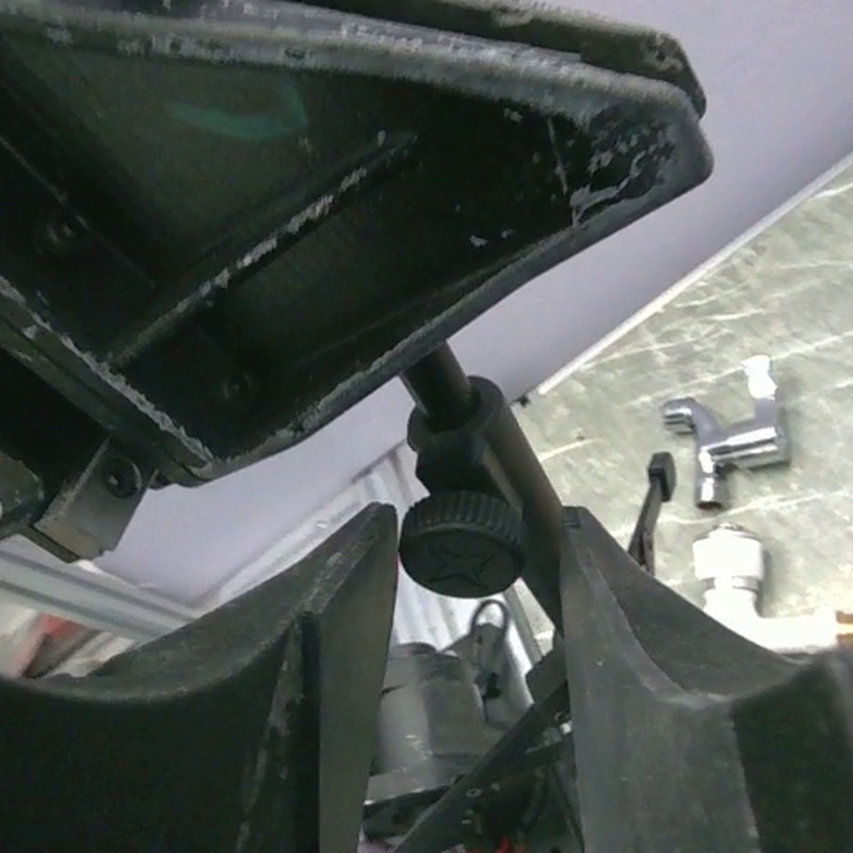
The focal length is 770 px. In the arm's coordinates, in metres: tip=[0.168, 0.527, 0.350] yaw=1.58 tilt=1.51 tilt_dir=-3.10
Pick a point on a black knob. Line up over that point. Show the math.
Black knob: at (461, 525)
Going straight down, the gripper lands at: (474, 519)
Offset right in the picture ~ 0.006 m
Offset up in the picture ~ -0.009 m
Picture right, in the arm's axes = (cos(yaw), sin(yaw)) = (cos(1.58), sin(1.58)) = (-0.009, 1.000)
Picture up, in the arm's axes = (-sin(yaw), cos(yaw)) = (-1.000, -0.009)
Move = offset right * picture right + offset up * picture up = 0.006 * (-0.009, 1.000) + (-0.009) * (-1.000, -0.009) = (0.009, 0.006) m
Goal = tip + move = (0.168, 0.527) + (0.009, 0.006) = (0.177, 0.533) m
Length of the move = sqrt(0.009**2 + 0.006**2) = 0.011 m
Lined up before the move (within 0.02 m)? 0.011 < 0.02, so yes
